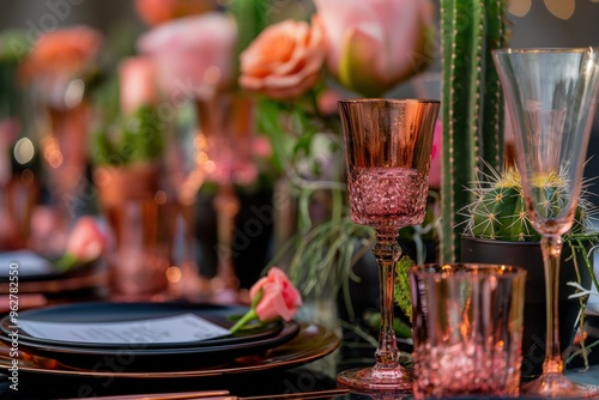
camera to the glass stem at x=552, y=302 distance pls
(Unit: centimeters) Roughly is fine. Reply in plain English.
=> The glass stem at x=552, y=302 sits 103 cm from the camera.
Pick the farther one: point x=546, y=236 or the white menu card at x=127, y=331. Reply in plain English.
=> Measured from the camera, the farther of point x=546, y=236 and the white menu card at x=127, y=331 is the white menu card at x=127, y=331.
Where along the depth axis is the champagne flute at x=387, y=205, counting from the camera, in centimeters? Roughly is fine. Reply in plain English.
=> The champagne flute at x=387, y=205 appears at a camera distance of 109 cm.
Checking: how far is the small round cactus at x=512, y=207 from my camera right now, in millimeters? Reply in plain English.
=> In this image, the depth of the small round cactus at x=512, y=207 is roughly 1137 mm.
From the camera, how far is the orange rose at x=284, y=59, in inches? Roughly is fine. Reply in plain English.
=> Measured from the camera, the orange rose at x=284, y=59 is 57 in away.
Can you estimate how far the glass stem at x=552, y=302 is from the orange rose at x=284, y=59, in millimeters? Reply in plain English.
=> The vector from the orange rose at x=284, y=59 to the glass stem at x=552, y=302 has a length of 490 mm.
